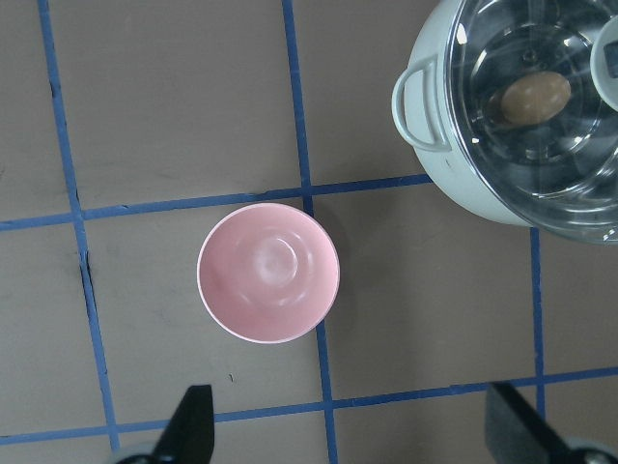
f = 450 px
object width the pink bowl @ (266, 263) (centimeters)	13.3
